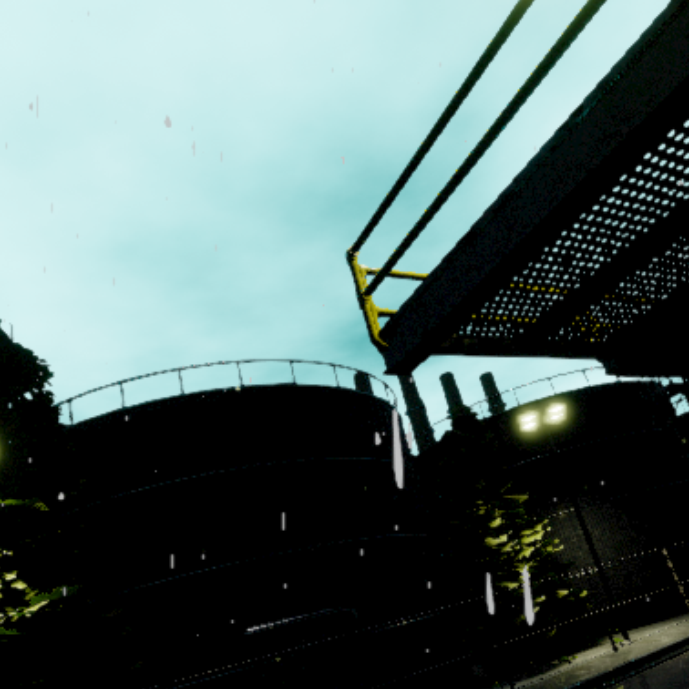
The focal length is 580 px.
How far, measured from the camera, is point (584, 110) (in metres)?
3.29

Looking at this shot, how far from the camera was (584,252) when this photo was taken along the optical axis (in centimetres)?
468

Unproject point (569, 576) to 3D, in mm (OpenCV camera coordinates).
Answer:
(11302, 11728, 27595)

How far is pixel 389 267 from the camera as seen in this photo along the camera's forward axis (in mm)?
4890

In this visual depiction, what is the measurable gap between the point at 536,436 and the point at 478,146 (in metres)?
29.2

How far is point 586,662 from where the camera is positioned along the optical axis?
19.9m

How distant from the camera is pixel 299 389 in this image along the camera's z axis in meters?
22.6

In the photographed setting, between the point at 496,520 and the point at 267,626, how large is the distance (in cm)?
1190

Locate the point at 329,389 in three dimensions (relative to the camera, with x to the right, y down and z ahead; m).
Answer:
(-0.55, 1.91, 23.42)

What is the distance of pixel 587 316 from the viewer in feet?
19.0

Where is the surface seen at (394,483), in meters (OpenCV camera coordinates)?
(2.10, 5.81, 23.42)

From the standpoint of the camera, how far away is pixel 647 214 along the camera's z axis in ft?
14.4

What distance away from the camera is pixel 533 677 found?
2011 cm

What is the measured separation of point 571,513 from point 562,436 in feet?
13.4

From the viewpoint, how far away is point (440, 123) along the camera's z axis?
170 inches
